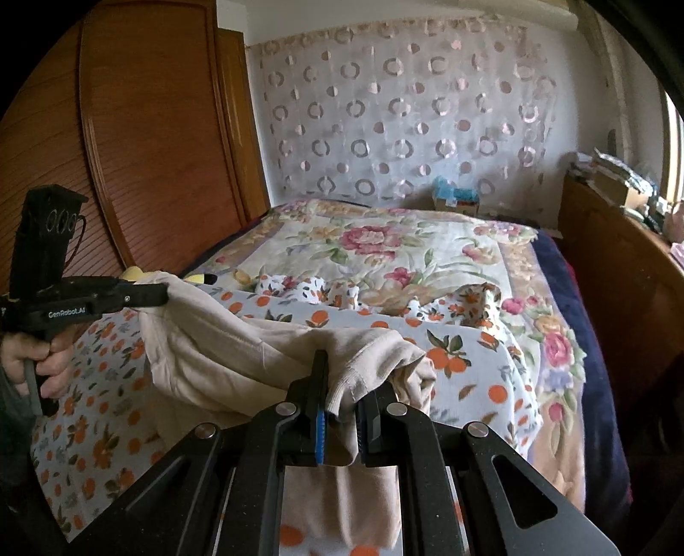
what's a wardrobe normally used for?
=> it's used for storing clothes.
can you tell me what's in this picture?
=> it shows a bedroom where grippers are holding a beige cloth over a bed covered in floral and orange-patterned fabric.
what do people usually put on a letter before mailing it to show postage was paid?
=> a stamp
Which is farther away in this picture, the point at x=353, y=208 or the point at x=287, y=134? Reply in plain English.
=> The point at x=287, y=134, I'd say.
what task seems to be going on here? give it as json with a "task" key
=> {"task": "handling a beige cloth over a bed, possibly to fold it"}
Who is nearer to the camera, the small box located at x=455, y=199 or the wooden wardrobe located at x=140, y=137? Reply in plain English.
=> It's the wooden wardrobe.
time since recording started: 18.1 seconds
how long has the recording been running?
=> 18.1 seconds
